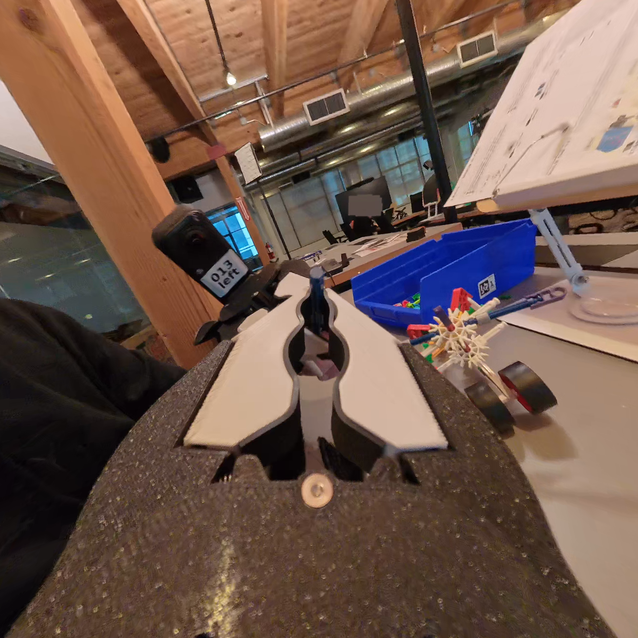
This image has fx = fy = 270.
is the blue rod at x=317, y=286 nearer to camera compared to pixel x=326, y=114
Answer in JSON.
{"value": true}
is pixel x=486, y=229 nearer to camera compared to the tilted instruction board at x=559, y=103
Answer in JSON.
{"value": false}
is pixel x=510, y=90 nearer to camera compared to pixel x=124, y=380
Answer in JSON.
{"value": false}
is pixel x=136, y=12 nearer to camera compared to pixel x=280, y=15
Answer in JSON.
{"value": true}
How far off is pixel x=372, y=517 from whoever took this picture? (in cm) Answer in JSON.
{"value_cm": 4.8}
